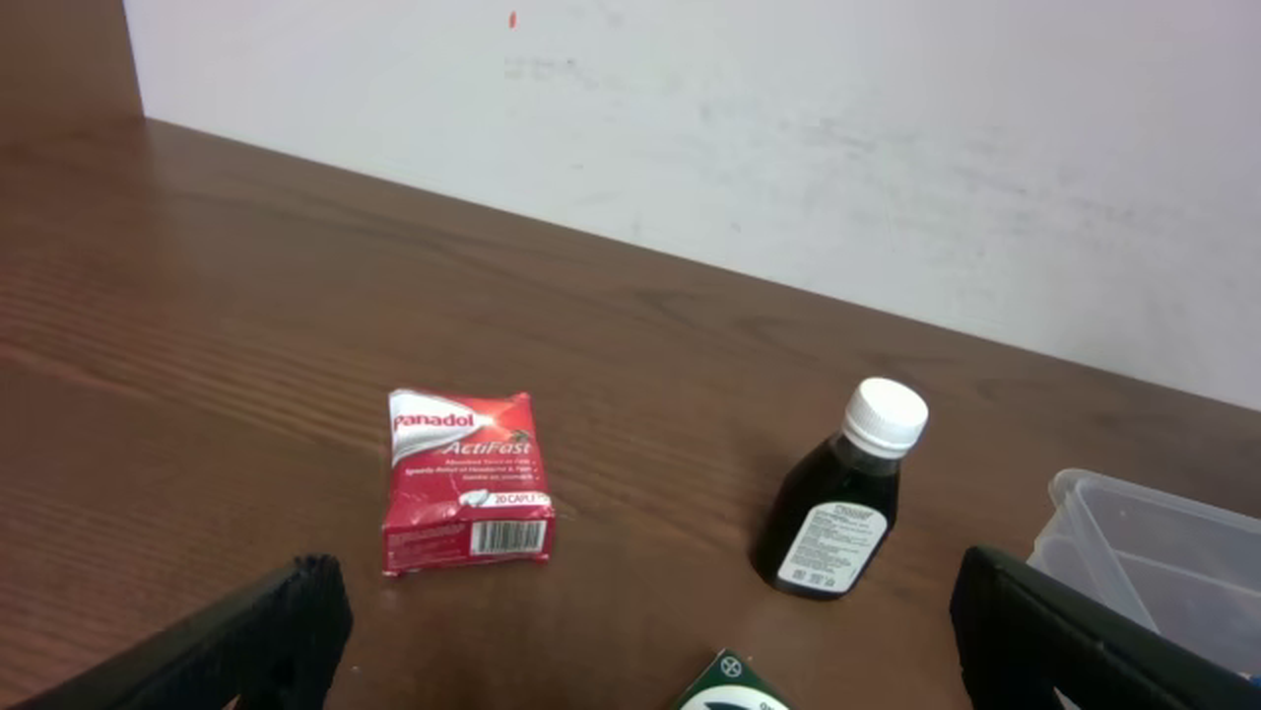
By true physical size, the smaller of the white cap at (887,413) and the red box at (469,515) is the white cap.
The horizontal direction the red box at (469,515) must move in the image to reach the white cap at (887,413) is right.
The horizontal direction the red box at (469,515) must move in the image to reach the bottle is right.
